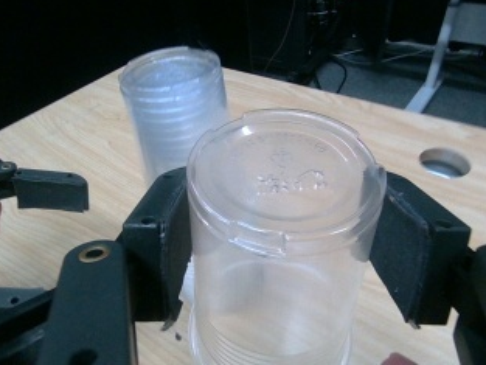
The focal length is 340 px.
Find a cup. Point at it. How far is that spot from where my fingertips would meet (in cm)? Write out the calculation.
Where the fingertips would meet: pixel (271, 198), depth ≈ 11.2 cm
Cup: pixel (171, 81), depth ≈ 15.0 cm
Ahead = object depth − fingertip depth = 15.0 − 11.2 = 3.8 cm
Right of the fingertips ≈ -4.1 cm
Down from the fingertips ≈ -5.0 cm
Straight-line distance = √(ahead² + right² + down²) = √(3.8² + (-4.1)² + (-5.0)²) = 7.5 cm
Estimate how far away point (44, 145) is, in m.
0.454
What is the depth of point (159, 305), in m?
0.075
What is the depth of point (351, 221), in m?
0.077
